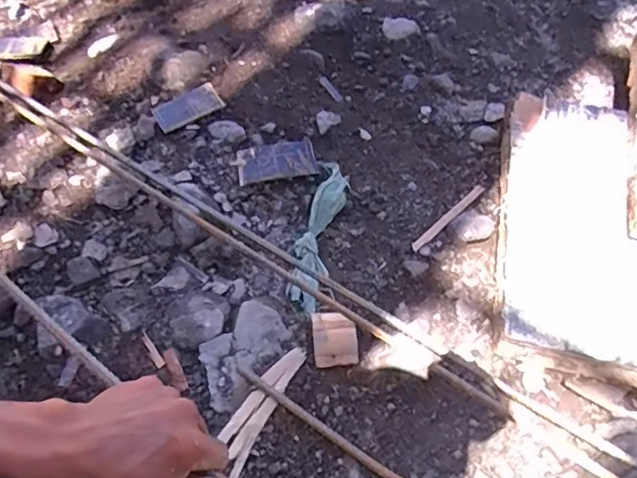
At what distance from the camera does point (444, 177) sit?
88.6 cm

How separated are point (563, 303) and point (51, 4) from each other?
39.90 inches

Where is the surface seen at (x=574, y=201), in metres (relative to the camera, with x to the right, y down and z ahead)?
(0.364, -0.054, 0.776)

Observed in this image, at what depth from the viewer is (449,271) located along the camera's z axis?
2.558ft

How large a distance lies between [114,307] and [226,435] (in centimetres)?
22.6

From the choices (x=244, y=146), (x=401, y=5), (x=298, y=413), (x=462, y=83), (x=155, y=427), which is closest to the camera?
(x=155, y=427)

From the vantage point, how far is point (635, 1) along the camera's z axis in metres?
1.20

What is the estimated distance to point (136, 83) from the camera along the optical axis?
90.8 centimetres

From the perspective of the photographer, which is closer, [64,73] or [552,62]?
[64,73]

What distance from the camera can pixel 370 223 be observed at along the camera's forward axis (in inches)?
32.33

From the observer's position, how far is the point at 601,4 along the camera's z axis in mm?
1178

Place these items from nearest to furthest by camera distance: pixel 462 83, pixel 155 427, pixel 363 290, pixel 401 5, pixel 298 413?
pixel 155 427 → pixel 298 413 → pixel 363 290 → pixel 462 83 → pixel 401 5

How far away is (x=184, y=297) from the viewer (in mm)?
719

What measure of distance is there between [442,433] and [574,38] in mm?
872

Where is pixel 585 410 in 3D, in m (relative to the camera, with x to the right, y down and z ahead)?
(0.322, 0.206, 0.656)

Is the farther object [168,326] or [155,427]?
[168,326]

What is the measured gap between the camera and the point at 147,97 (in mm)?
889

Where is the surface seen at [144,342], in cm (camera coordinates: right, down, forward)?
(-21.9, 13.0, 68.6)

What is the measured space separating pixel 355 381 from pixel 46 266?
436 millimetres

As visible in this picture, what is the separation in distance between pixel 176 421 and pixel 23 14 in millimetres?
921

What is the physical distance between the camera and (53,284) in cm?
71.7

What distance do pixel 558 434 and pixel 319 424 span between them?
0.917ft

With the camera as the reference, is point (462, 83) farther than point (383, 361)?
Yes
